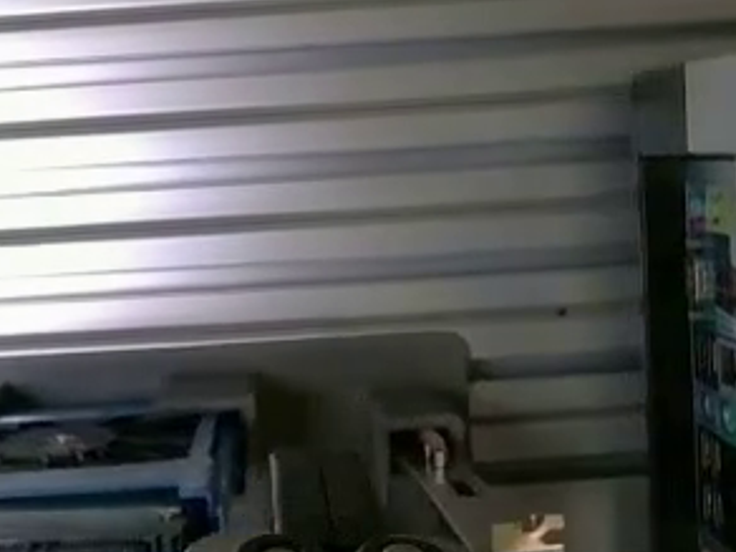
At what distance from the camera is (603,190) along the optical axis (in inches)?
15.03

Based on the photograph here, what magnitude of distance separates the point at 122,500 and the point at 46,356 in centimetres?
13.3

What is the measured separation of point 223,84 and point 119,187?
0.06 metres

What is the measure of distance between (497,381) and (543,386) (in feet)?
0.06

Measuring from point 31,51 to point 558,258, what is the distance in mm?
212

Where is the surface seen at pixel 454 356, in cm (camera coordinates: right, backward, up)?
(3.1, -38.0, -3.0)

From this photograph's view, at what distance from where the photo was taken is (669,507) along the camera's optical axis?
0.39 m

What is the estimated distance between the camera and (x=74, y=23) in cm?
35.3

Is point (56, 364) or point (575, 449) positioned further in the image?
point (575, 449)

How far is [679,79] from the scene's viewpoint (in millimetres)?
328

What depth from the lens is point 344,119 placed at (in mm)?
368

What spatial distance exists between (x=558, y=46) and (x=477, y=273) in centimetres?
8.9

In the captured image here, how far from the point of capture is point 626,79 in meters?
0.38

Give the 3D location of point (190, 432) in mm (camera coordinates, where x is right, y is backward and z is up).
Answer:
(-57, -315, -49)

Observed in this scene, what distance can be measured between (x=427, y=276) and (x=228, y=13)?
123mm

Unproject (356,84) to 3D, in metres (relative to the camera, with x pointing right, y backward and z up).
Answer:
(-0.004, -0.367, 0.071)

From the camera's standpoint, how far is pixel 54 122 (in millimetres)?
357

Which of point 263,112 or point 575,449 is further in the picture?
point 575,449

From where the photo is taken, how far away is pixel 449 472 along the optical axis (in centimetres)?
32.7

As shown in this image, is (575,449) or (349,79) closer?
(349,79)

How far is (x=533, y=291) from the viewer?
0.38 m
